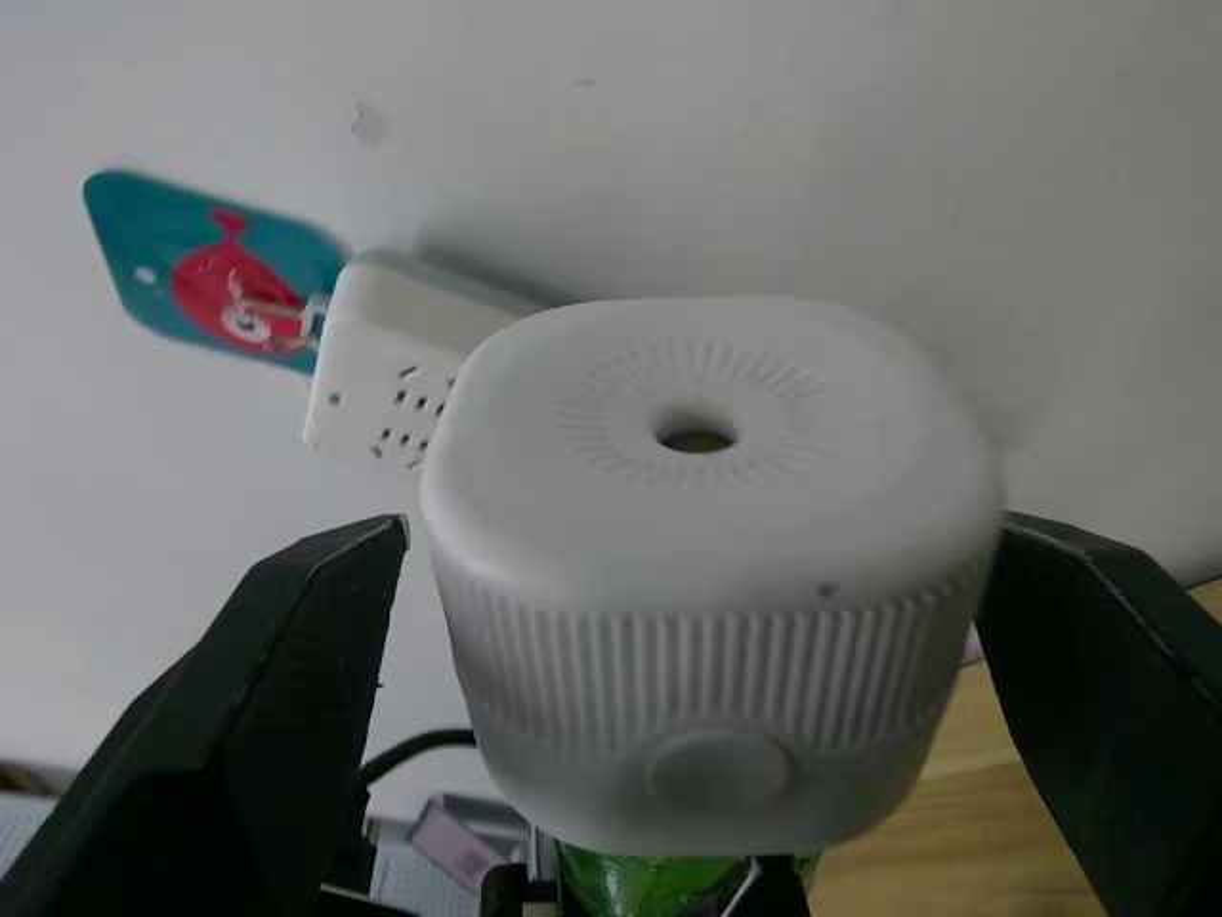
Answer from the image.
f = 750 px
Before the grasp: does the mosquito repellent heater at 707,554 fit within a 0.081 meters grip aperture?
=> Yes
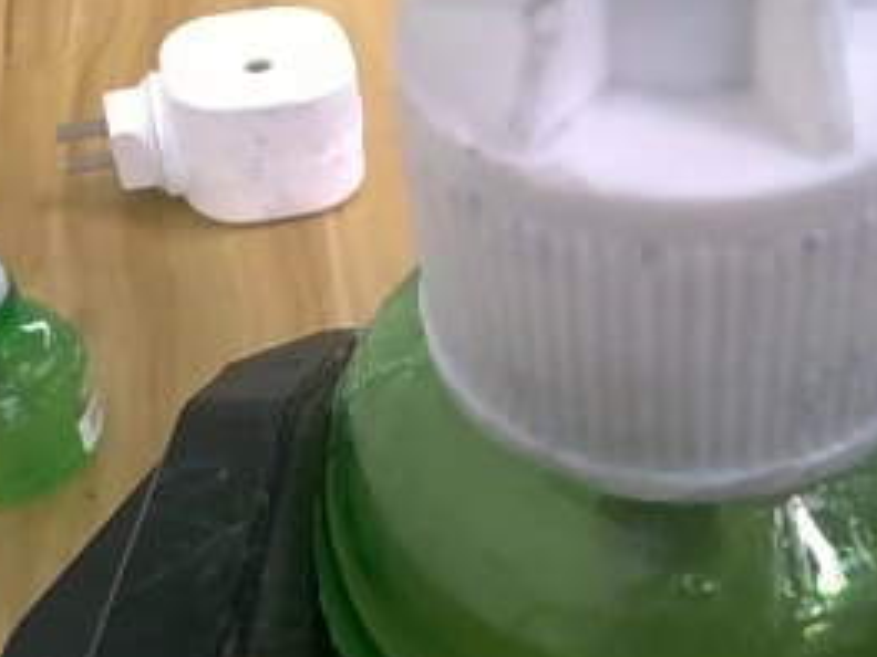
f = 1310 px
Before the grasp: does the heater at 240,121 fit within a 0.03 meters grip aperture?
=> No
